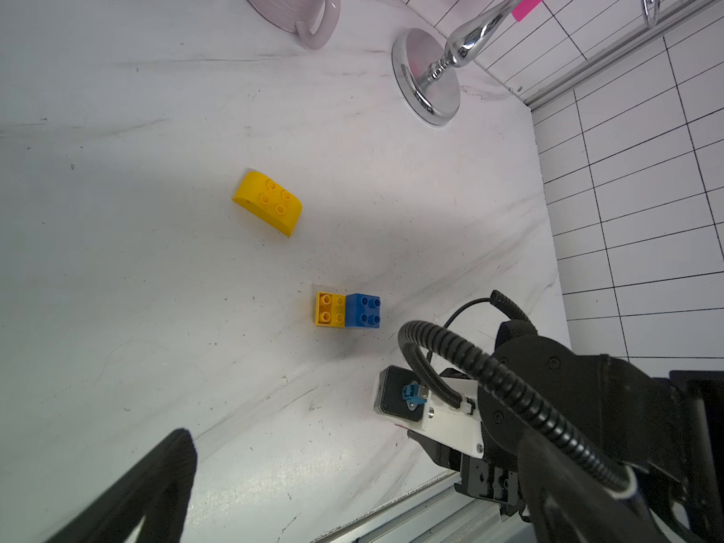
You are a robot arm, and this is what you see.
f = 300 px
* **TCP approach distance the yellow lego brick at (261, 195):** 8.8 inches
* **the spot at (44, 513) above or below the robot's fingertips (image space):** below
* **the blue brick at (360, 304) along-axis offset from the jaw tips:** 7.8 inches
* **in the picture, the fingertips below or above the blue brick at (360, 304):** below
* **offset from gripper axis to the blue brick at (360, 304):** right 0.1 inches; down 3.0 inches
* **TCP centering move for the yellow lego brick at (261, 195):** left 3.6 inches; up 0.8 inches
